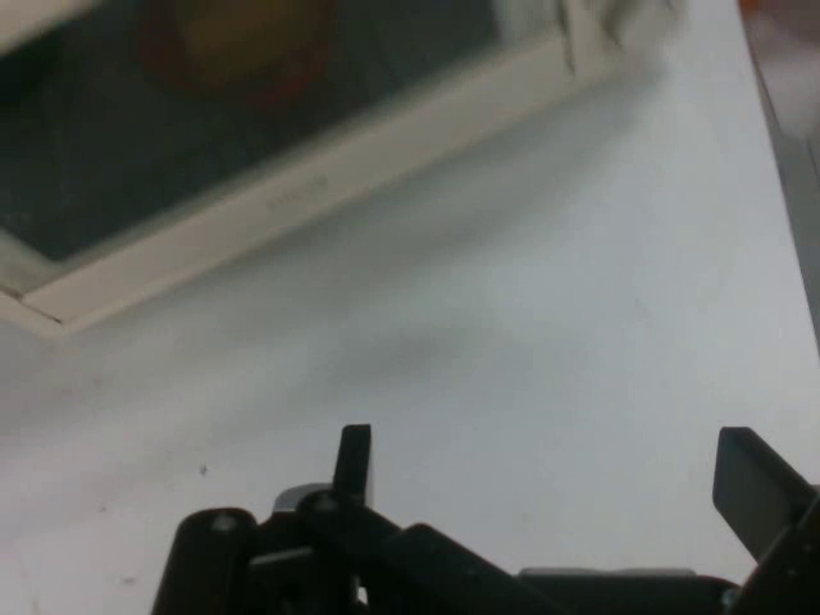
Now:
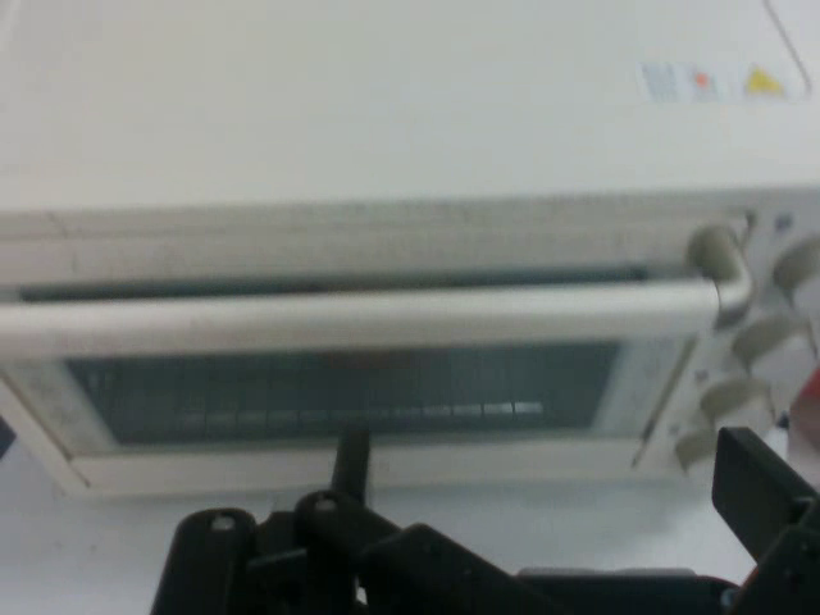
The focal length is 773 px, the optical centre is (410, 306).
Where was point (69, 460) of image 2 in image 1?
[20, 299]
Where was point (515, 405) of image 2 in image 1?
[417, 52]
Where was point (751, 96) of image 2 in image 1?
out of view
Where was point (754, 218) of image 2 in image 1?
out of view
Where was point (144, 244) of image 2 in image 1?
out of view
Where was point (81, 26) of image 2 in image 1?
out of view
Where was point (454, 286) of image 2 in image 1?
out of view
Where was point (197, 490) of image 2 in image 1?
[164, 284]
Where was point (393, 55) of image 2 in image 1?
out of view
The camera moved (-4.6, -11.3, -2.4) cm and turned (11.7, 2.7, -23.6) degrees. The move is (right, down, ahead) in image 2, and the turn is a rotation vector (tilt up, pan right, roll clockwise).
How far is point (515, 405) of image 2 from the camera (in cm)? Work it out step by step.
Same point in image 1: (417, 52)
Lens distortion: small
Corrected for the turn = (417, 52) rotated by (-11.7, -2.7, 23.6) degrees = (447, 230)
Disparity in y = 230 - 405 = -175 px
Pixels from centre = 230 - 306 = -76 px
Depth = (focal length * move down - pixels from centre * move ahead) / disparity = (773 * (-11.3) - (-76) * (-2.4)) / (-175) = (-8734.9 - 182.4) / (-175) = -8917.3 / (-175) = 51.0 cm
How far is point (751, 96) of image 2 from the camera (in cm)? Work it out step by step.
Same point in image 1: out of view, so can't triangulate
Depth by eye: about 38.0 cm
